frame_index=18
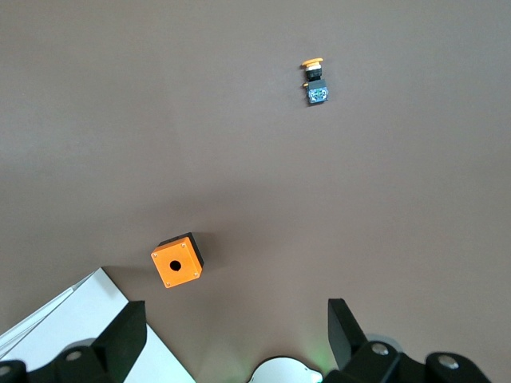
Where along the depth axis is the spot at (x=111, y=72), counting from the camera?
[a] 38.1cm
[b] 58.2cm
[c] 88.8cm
[b] 58.2cm
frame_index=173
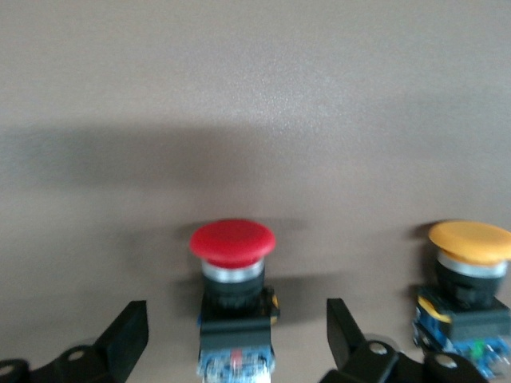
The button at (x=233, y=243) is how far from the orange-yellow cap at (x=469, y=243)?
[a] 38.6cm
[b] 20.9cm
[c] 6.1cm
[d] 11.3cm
[d] 11.3cm
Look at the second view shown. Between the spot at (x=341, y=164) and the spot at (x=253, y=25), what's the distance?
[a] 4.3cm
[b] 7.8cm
[b] 7.8cm
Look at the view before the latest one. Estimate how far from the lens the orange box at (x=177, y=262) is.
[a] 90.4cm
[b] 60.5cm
[b] 60.5cm
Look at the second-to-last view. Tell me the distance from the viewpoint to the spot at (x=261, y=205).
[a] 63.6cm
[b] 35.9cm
[a] 63.6cm
